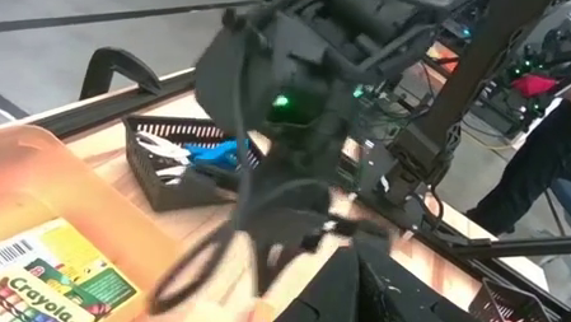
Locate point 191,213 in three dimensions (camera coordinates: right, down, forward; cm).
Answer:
(-10.6, 6.0, 47.8)

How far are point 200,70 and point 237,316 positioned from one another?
24.4 cm

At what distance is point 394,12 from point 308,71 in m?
0.074

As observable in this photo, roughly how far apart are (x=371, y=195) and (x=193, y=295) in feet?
1.166

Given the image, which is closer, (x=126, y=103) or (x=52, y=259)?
(x=52, y=259)

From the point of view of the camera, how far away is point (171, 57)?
2.809 meters

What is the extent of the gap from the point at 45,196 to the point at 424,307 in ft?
1.348

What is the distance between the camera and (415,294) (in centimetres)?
7.0

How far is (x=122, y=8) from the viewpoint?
3.059 meters

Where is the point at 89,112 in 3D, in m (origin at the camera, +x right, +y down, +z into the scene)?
(-0.235, -0.057, 0.522)

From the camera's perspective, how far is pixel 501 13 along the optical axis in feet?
1.470

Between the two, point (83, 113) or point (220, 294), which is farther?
point (83, 113)

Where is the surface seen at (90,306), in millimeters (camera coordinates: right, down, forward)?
(-148, 111, 320)

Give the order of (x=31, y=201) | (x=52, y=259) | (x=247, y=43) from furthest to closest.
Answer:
(x=31, y=201) > (x=52, y=259) > (x=247, y=43)

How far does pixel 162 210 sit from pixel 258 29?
27.2 cm

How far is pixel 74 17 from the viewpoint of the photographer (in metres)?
2.655

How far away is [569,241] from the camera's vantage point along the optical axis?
57.0 cm

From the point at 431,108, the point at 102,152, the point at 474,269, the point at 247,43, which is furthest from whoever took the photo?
the point at 474,269

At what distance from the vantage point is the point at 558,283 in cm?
255.9

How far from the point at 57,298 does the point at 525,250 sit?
2.013ft

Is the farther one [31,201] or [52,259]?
[31,201]

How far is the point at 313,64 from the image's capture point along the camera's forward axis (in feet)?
0.888

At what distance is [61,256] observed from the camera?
350 mm
